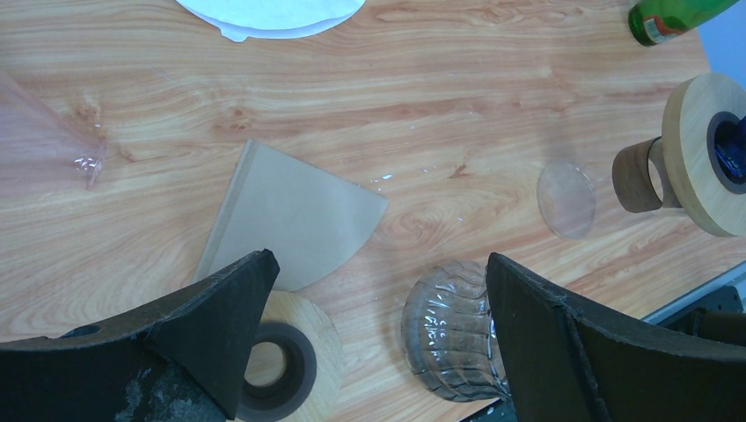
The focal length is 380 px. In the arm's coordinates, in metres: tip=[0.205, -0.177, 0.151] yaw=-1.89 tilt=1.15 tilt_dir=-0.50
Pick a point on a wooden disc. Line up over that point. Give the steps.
Wooden disc: at (711, 94)
Going straight down, the gripper lands at: (302, 276)
Gap right in the picture ~ 0.252 m
Gap up in the picture ~ 0.129 m
Picture right, in the arm's axes = (cos(yaw), sin(yaw)) = (cos(-1.89), sin(-1.89)) = (-0.314, -0.949)
Picture up, in the arm's axes = (-sin(yaw), cos(yaw)) = (0.949, -0.314)
Move = gap right * picture right + gap up * picture up = 0.252 * (-0.314, -0.949) + 0.129 * (0.949, -0.314) = (0.043, -0.280) m
New position = tip + move = (0.205, -0.177) + (0.043, -0.280) = (0.248, -0.457) m
Length of the move = sqrt(0.043**2 + (-0.280)**2) = 0.283 m
Lined up already (within 0.02 m)? 0.283 >= 0.02, so no
